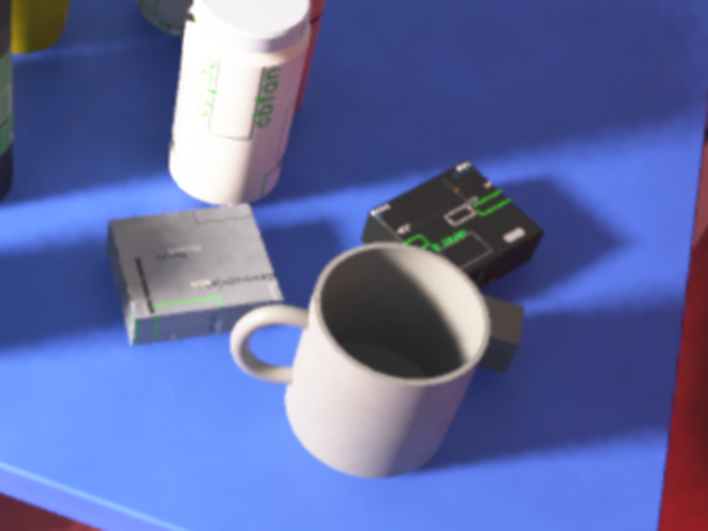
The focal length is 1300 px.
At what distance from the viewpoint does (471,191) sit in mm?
810

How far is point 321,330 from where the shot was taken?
64.2 centimetres

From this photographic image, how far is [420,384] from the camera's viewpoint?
2.078 feet

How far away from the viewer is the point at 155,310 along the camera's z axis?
70.6cm

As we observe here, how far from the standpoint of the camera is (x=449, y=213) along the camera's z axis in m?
0.794

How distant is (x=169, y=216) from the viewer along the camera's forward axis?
751 millimetres

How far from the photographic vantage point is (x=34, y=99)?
0.828 meters

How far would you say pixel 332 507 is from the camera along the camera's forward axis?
68.3cm
